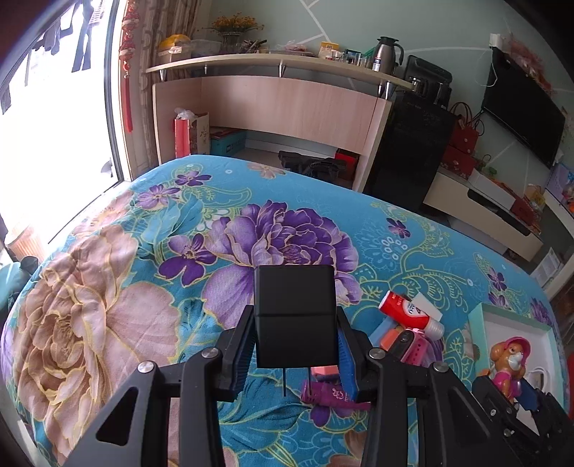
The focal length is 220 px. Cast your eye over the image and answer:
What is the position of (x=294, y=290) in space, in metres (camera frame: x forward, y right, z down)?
(0.108, 0.002, 0.018)

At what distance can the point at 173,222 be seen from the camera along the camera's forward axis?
0.871 ft

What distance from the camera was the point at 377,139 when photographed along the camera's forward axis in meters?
0.775

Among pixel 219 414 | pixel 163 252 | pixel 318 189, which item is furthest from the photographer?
pixel 318 189

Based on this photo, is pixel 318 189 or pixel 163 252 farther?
pixel 318 189

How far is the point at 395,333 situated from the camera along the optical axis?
18.6cm

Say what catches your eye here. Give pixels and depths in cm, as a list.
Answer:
- black plug adapter (295, 315): 10.4 cm

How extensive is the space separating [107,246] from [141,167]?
1309mm

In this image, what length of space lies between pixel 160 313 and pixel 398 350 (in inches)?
8.52

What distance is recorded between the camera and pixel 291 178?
39.7cm

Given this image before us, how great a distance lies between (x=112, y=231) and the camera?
8.76 inches

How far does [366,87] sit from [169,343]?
5.298ft

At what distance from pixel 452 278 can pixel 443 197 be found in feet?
3.687

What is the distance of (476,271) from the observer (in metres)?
0.291

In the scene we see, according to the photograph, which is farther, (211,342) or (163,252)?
(163,252)

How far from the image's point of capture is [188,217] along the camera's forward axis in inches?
10.93

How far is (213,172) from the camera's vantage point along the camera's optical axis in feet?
1.234

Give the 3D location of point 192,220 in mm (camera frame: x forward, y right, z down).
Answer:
(274, -134, -44)
